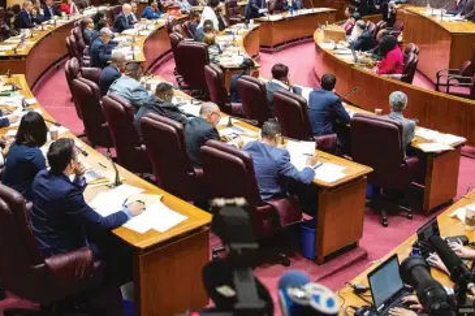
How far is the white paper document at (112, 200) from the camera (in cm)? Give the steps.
Edges: (93, 208), (141, 189)
True size ~ 35.2 cm
Apparent size = sqrt((141 - 93)**2 + (208 - 189)**2) = 52 px
Focal length ~ 680 px
Distance = focal length * true size / apparent size = 680 * 35.2 / 52 = 460.3 cm
